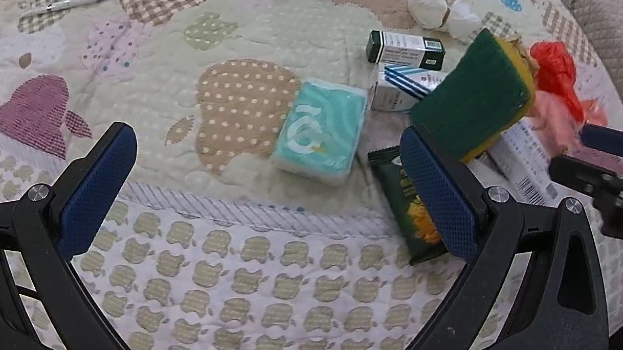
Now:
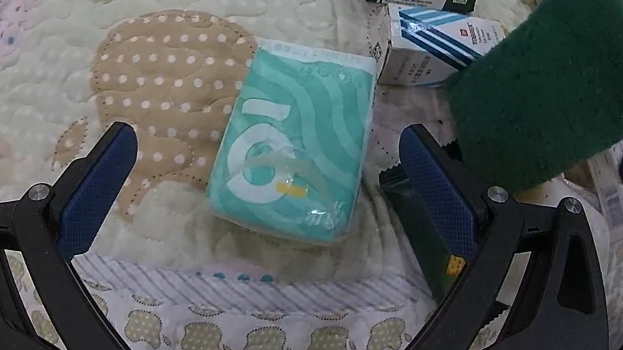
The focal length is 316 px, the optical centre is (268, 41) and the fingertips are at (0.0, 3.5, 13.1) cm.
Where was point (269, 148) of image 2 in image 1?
[309, 127]
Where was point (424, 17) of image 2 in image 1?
[399, 70]
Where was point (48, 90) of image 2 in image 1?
[162, 98]
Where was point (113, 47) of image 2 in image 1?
[210, 77]
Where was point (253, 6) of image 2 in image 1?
[299, 61]
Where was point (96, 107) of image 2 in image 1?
[200, 110]
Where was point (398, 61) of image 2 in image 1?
[382, 94]
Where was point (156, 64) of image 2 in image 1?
[240, 89]
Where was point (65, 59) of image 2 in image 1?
[175, 81]
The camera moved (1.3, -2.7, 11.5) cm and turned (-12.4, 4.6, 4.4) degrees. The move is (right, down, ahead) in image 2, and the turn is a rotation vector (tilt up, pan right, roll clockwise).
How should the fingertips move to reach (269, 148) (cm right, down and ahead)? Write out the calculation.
Match in image 1: (309, 127)
Lens distortion: small
Without the rotation = (309, 127) rotated by (12.4, -4.6, -4.4) degrees = (286, 54)
Disparity in y = 54 - 148 = -94 px
Pixels from centre = 54 - 41 = 13 px
Depth = (focal length * move down - pixels from centre * move ahead) / disparity = (316 * (-2.7) - 13 * 11.5) / (-94) = (-853.2 - 149.5) / (-94) = -1002.7 / (-94) = 10.7 cm
Right of the camera = (x - centre x) * depth / focal length = (269 - 268) * 10.7 / 316 = 0.0 cm
Down from the camera = (y - centre y) * depth / focal length = (148 - 41) * 10.7 / 316 = 3.6 cm
Offset = (right, down, depth) - fingertips = (0.0, 3.6, 10.7) - (0.0, 3.5, 13.1) = (0.0, 0.1, -2.4) cm
Would the fingertips close on that exact spot? yes
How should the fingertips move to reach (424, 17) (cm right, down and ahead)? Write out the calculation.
Match in image 1: (399, 70)
Lens distortion: large, but it has little effect on this depth
Without the rotation = (399, 70) rotated by (12.4, -4.6, -4.4) degrees = (370, -7)
Disparity in x = 370 - 424 = -54 px
Pixels from centre = 370 - 268 = 102 px
Depth = (focal length * move right - pixels from centre * move ahead) / disparity = (316 * 1.3 - 102 * 11.5) / (-54) = (410.8 - 1173) / (-54) = -762.2 / (-54) = 14.1 cm
Right of the camera ~ 7.7 cm
Down from the camera ~ -1.2 cm
Offset = (right, down, depth) - fingertips = (7.7, -1.2, 14.1) - (0.0, 3.5, 13.1) = (7.7, -4.7, 1.0) cm
Would the fingertips close on that exact spot? no
